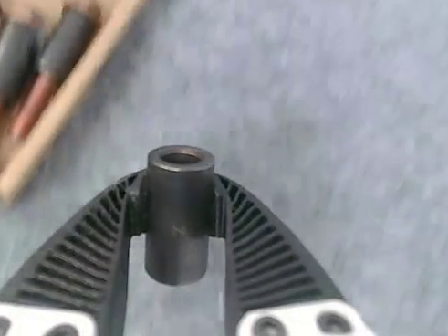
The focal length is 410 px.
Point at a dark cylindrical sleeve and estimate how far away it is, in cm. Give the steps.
Location: (178, 209)
Opposite edges: (141, 214), (216, 216)
Size in the image = √((216 − 141)² + (216 − 214)²) = 75 px
Actual size ≈ 2.1 cm
Depth = focal length × actual size / size in the image = 410 × 2.1 / 75 = 11.5 cm
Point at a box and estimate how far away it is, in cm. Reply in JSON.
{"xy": [94, 53], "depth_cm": 18.0}
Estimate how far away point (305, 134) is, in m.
0.248
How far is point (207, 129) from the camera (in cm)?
22.6
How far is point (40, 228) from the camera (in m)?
0.177
